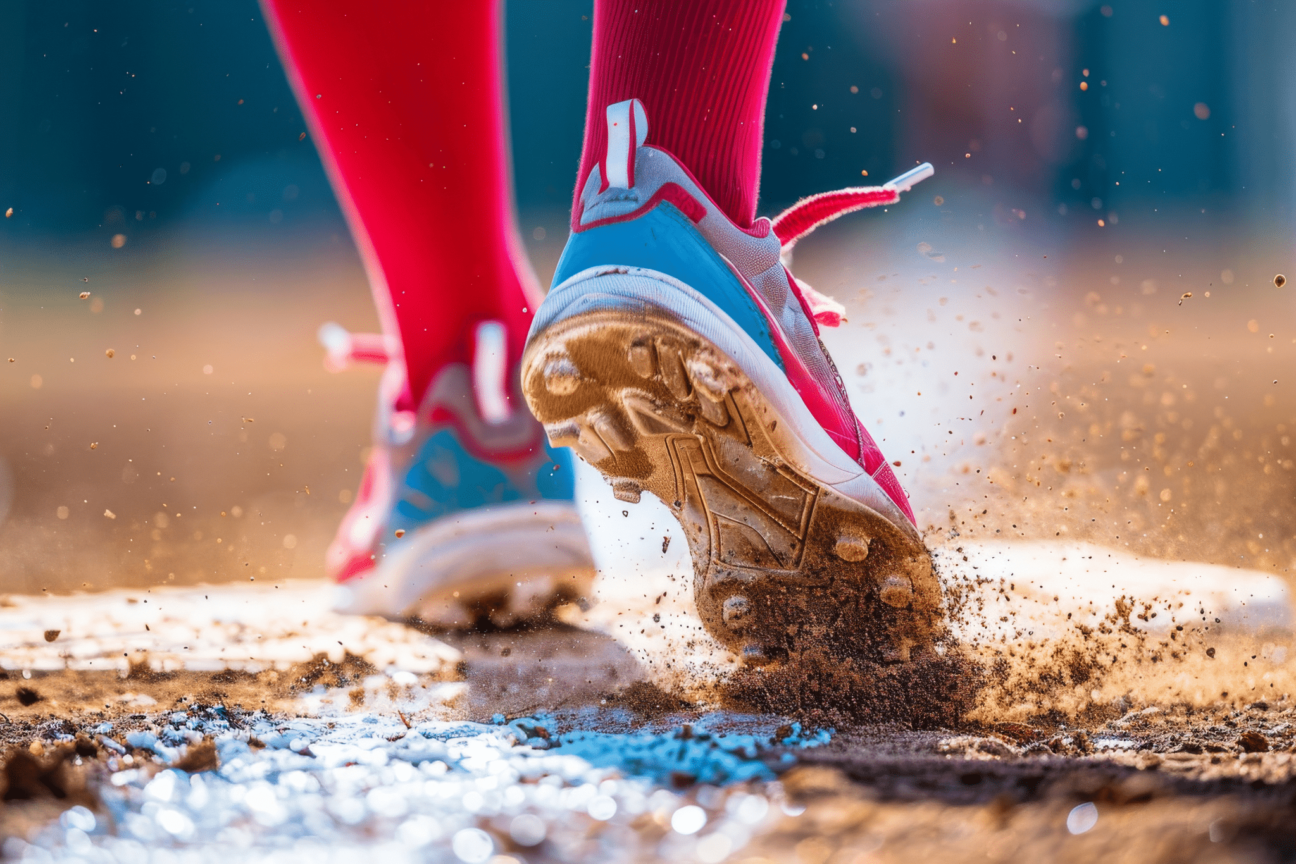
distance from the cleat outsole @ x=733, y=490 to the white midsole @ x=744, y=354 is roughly 7 centimeters
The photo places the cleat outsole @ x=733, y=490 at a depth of 42 centimeters.
